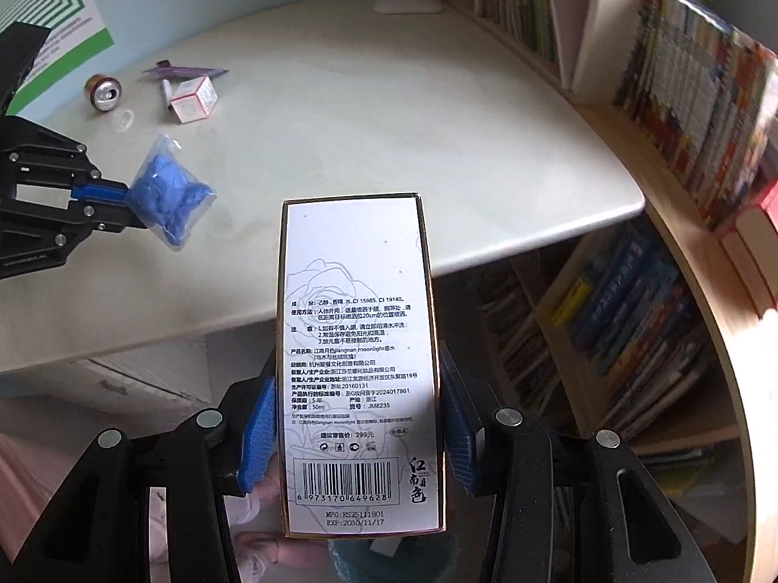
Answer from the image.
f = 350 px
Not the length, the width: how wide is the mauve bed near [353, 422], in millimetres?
Not found

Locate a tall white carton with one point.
[354, 350]

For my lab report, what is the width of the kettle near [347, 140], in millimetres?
Not visible

